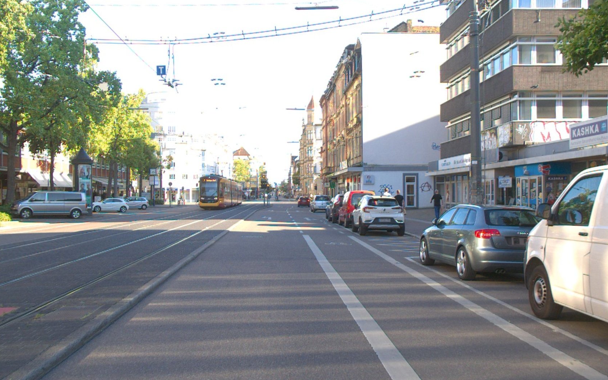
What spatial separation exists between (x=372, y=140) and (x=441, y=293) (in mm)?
45287

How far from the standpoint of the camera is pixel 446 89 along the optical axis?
4715 cm

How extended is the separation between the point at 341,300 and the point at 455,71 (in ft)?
124

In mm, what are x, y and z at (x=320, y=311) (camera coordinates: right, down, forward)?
(225, 1575, 7950)

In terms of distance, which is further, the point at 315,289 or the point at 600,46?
the point at 600,46

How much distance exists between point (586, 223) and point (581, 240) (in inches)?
7.7

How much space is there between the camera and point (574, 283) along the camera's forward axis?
689cm

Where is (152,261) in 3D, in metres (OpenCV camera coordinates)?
(-3.41, 1.52, 13.03)

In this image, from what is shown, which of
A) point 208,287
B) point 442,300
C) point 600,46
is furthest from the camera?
point 600,46

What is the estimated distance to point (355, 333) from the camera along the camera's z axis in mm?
6585

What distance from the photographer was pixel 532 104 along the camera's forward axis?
33589 millimetres

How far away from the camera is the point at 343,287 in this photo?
32.7 feet

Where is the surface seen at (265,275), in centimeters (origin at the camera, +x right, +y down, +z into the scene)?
(-75, 158, 1130)

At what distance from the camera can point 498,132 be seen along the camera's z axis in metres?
35.3

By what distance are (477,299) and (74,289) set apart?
6284 mm

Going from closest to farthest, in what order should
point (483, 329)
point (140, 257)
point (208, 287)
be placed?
1. point (483, 329)
2. point (208, 287)
3. point (140, 257)

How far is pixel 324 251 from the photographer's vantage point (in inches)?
655

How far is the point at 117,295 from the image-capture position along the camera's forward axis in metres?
8.45

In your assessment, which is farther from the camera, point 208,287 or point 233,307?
point 208,287

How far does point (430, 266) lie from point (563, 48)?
5.35 meters

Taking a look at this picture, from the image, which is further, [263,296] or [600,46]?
[600,46]

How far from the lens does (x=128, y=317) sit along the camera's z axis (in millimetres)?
7177

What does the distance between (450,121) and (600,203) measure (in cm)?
4077
